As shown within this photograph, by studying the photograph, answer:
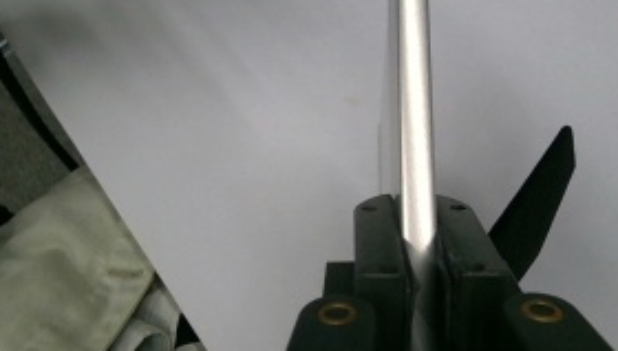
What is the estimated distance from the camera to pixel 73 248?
389mm

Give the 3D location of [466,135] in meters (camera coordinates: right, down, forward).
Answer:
(0.099, -0.025, 0.292)

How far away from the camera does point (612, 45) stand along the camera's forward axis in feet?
0.931

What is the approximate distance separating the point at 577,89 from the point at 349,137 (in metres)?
0.145

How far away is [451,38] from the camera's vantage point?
0.311 m

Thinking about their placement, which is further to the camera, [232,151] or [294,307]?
[232,151]

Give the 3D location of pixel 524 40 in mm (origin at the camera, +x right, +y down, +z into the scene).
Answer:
(139, -87, 298)

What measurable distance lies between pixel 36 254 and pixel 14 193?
2.791 feet

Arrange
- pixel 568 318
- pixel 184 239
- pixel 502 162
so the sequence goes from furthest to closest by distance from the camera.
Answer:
pixel 184 239
pixel 502 162
pixel 568 318

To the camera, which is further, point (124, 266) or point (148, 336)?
point (124, 266)

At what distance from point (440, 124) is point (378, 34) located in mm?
77

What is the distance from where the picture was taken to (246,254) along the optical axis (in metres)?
0.309

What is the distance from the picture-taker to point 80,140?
359 mm

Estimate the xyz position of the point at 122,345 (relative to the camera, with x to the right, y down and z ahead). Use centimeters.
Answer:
(-12.3, 11.3, 33.0)

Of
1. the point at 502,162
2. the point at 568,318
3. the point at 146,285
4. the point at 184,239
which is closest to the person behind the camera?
the point at 568,318

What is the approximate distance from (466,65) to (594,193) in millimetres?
112

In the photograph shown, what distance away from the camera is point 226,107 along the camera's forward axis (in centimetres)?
33.8

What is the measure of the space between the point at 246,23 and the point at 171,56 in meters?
0.058

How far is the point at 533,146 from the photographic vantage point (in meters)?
0.280

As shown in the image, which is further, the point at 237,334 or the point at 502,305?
the point at 237,334

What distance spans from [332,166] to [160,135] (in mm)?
123

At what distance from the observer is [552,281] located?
0.259 meters

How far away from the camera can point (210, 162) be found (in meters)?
0.331
